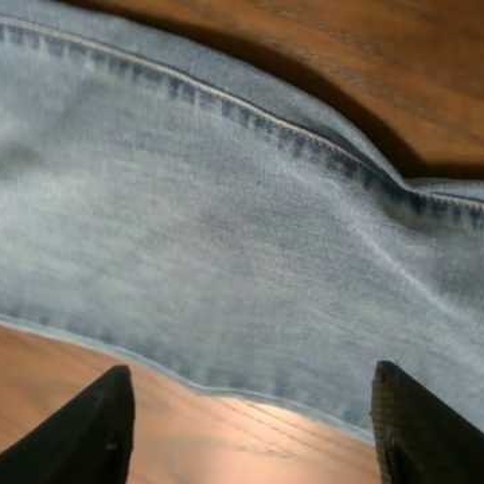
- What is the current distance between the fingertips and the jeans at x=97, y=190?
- ~164 millimetres
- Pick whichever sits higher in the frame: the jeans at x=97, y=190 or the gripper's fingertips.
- the jeans at x=97, y=190
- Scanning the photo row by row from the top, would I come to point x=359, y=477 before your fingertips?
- no
